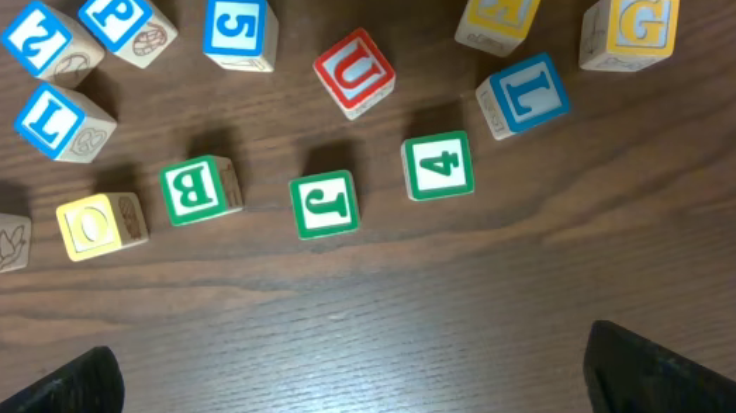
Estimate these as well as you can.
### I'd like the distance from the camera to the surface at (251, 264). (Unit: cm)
25.5

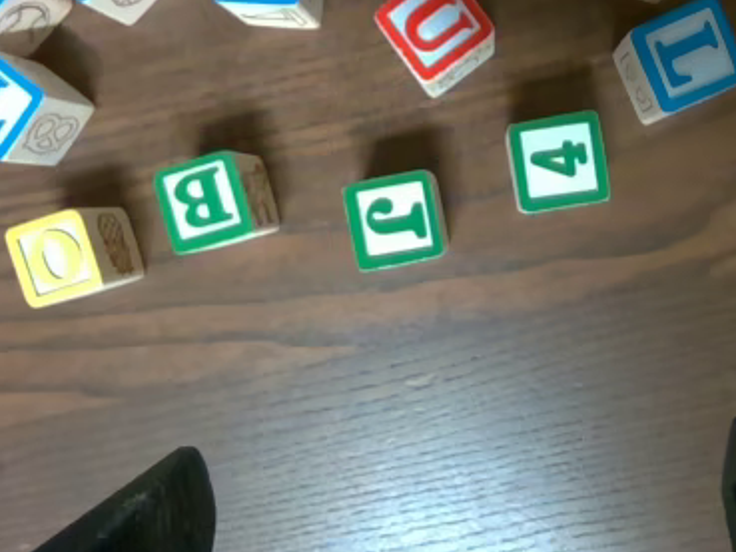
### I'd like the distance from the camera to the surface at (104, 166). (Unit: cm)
26.9

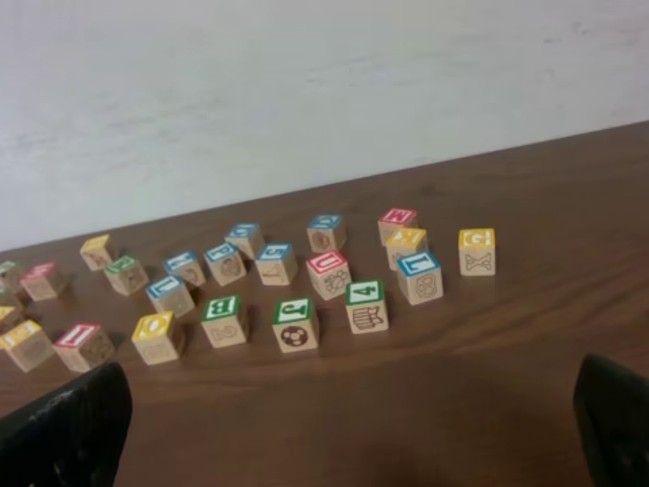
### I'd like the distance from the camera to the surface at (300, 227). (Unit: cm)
53.1

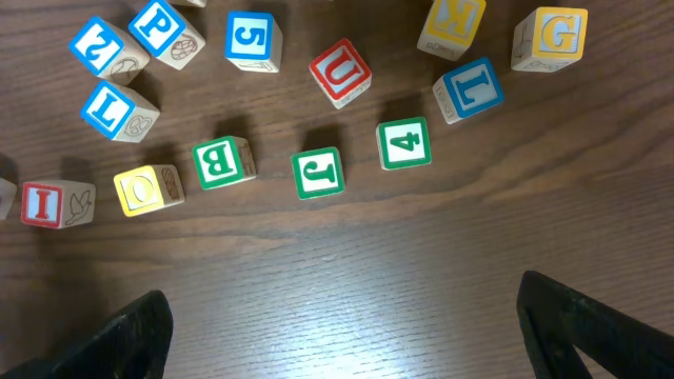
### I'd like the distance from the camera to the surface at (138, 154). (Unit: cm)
25.9

